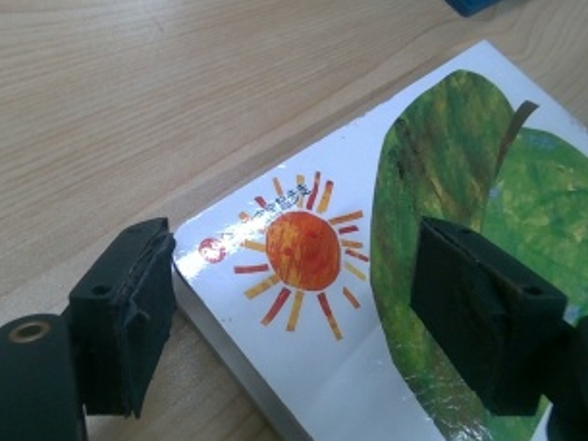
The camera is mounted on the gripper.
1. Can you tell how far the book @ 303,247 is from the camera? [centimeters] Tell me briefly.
The camera sees the book @ 303,247 at a depth of 10.7 cm.
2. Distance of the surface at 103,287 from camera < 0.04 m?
No.
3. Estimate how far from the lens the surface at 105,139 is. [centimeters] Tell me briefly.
From where the picture was taken, the surface at 105,139 is about 13.6 cm away.
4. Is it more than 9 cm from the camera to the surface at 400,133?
Yes.
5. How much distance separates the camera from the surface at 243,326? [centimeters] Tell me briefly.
The surface at 243,326 lies at roughly 10.4 cm from the camera.
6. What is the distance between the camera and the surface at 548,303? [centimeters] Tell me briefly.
The estimated depth of the surface at 548,303 from the camera is 6.9 cm.
